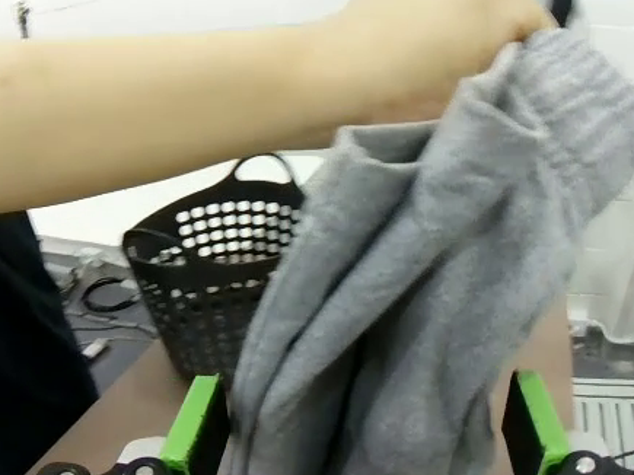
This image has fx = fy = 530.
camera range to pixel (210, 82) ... 0.194 m
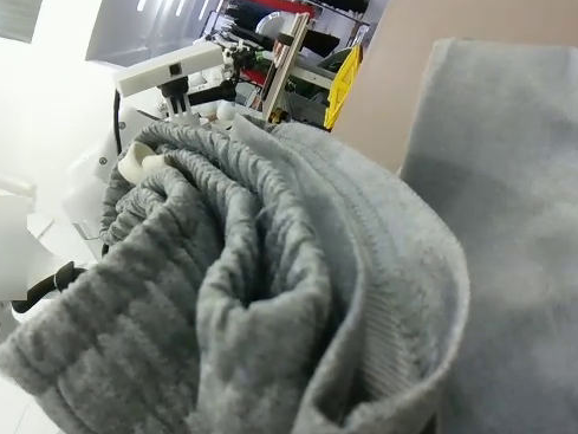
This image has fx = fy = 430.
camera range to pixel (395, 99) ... 0.465 m
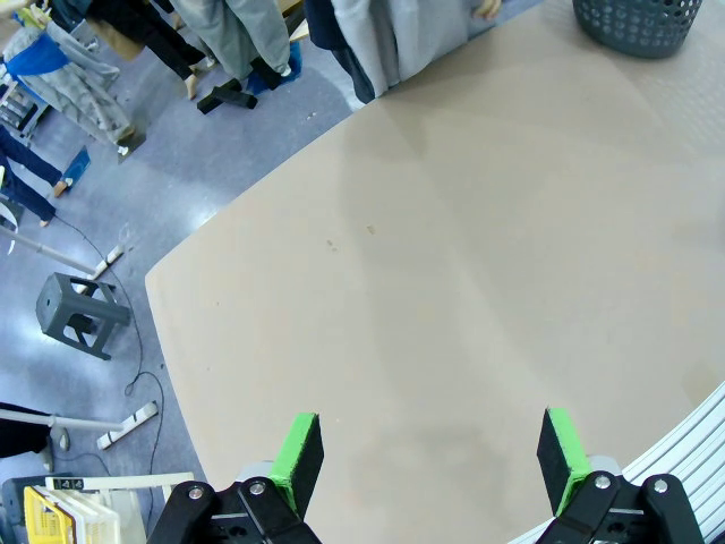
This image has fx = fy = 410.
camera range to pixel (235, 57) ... 1.879 m
